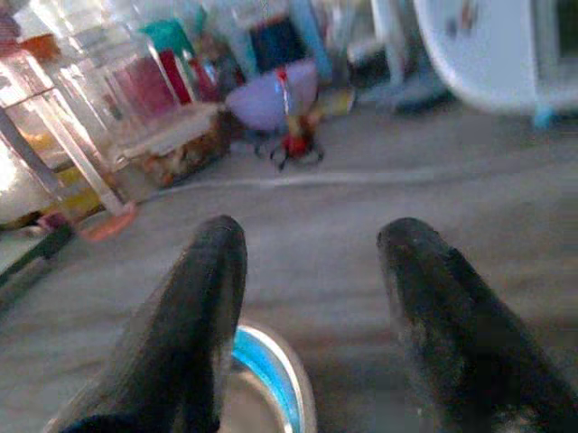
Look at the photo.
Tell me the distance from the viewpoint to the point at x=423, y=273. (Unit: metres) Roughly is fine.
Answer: The depth is 0.08 metres.
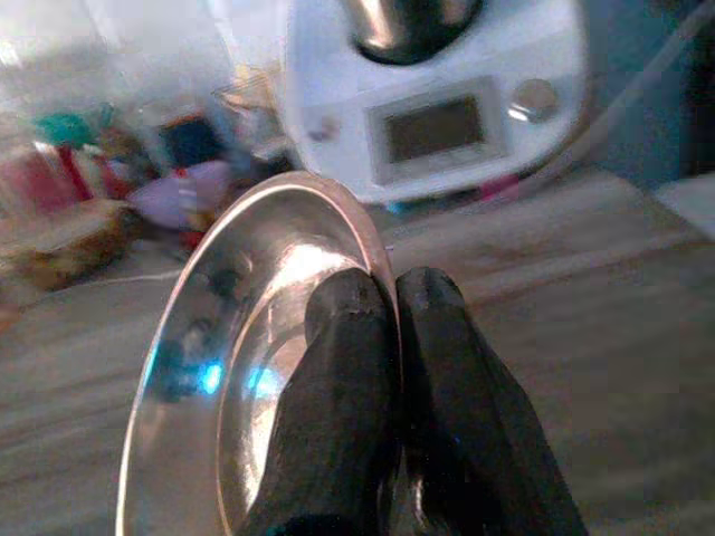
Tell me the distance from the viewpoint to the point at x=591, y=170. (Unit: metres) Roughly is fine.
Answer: The depth is 0.37 metres.
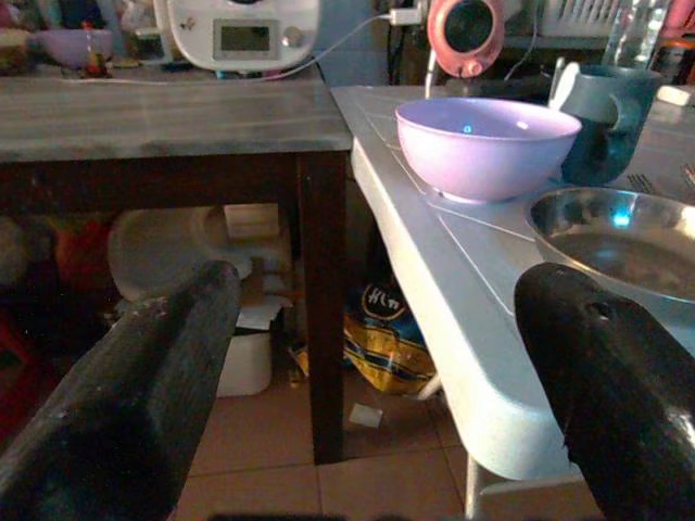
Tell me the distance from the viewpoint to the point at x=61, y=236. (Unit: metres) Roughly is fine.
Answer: The depth is 1.03 metres.
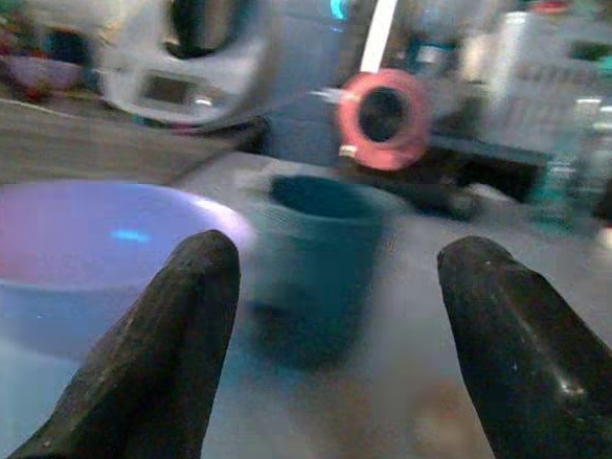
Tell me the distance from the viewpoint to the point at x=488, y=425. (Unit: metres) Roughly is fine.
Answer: The depth is 0.08 metres.
